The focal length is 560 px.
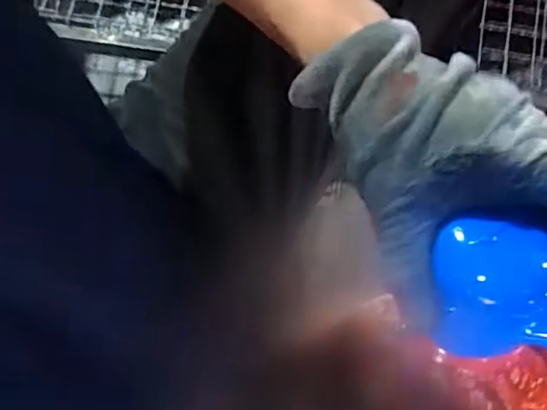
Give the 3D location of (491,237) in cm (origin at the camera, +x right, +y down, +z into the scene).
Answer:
(10.0, 1.5, 24.3)

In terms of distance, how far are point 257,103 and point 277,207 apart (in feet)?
0.268

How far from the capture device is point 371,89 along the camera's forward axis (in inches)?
10.26

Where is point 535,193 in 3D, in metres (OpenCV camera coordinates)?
(0.115, -0.006, 0.232)

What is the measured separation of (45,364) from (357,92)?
0.561 ft

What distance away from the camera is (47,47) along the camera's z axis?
29.7 centimetres

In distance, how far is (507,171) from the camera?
0.755 feet

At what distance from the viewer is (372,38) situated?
26.0 cm

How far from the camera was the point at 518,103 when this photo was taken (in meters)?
0.246

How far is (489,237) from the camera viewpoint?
243mm

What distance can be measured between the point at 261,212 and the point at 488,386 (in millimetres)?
451

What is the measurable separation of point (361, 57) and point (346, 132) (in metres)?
0.034

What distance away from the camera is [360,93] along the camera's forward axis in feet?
0.858

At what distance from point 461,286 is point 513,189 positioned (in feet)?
0.168

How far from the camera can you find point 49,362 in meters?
0.232

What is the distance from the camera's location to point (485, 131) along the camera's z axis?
0.771ft

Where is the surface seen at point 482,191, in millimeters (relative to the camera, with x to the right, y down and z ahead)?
(93, -6, 238)
